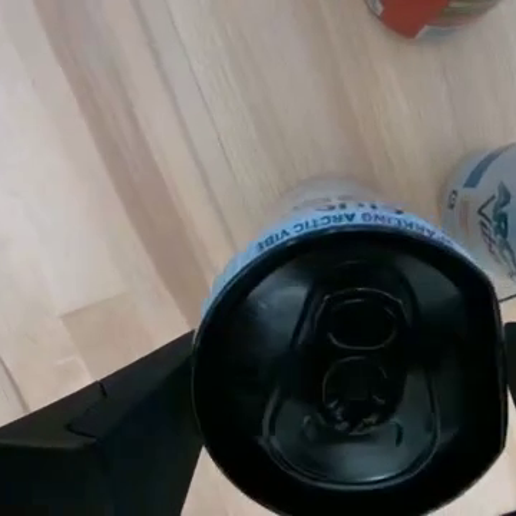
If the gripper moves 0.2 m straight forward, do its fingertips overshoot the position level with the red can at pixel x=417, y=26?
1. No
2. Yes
2
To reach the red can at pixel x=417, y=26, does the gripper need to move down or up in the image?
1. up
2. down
1
